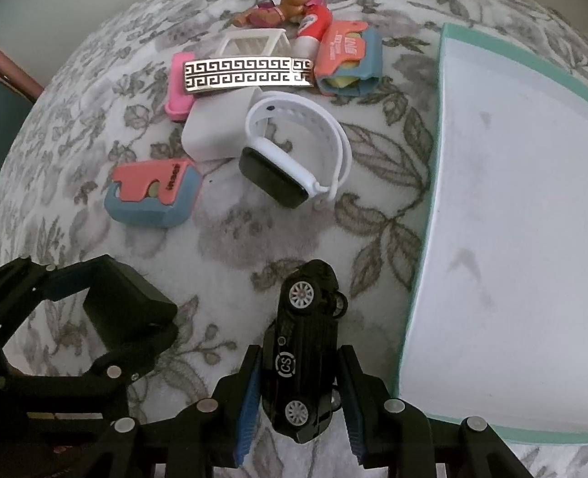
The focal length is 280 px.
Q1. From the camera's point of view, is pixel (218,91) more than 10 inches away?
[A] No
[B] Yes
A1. [A] No

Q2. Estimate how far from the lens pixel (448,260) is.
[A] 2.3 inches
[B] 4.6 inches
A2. [B] 4.6 inches

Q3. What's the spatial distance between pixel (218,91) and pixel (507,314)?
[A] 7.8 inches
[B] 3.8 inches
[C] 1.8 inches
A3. [A] 7.8 inches

